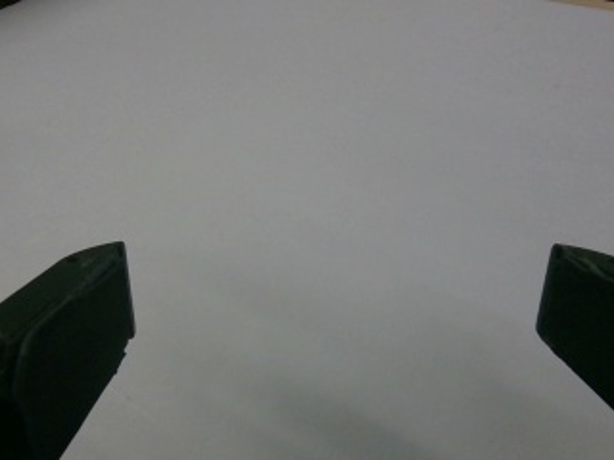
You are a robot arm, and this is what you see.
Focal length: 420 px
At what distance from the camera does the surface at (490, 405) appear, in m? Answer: The camera is 0.132 m from the surface at (490, 405).
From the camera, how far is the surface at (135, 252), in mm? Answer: Its depth is about 174 mm.
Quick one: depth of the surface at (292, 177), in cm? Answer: The depth is 20.2 cm.
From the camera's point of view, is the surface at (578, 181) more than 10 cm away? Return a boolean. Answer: True
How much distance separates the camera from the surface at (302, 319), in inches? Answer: Maybe 6.0 in.
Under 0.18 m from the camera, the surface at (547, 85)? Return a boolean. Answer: False
